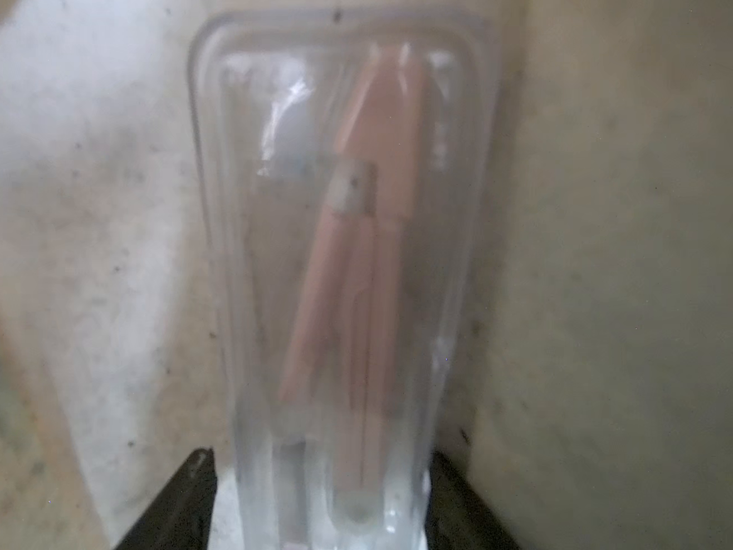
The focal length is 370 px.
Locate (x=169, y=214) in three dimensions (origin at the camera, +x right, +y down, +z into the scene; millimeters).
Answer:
(-44, -13, 78)

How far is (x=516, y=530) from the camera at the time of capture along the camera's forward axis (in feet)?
0.302

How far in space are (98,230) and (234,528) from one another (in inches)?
3.32

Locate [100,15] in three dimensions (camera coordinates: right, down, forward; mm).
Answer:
(-52, -47, 65)

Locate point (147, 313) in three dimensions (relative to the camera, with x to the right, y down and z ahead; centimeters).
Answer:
(-5.4, 0.9, 8.7)

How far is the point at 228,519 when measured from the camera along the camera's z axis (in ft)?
0.346

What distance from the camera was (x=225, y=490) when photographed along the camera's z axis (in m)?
0.103

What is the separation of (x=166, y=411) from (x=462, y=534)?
0.075m

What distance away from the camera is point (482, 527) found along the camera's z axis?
0.236 feet

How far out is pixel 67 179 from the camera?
0.251 feet

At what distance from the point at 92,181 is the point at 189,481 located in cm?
6.5

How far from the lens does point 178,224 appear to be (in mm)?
79

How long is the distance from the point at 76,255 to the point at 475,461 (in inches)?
4.14

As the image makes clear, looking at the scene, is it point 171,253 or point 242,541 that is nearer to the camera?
point 171,253

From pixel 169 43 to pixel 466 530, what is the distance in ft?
0.334

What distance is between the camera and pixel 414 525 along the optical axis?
0.102 metres

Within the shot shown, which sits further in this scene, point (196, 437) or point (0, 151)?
point (196, 437)

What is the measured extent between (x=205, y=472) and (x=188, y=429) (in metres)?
0.016

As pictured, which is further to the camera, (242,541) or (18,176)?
(242,541)

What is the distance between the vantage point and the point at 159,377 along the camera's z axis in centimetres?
9.3

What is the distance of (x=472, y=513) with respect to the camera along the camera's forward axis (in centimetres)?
7.6
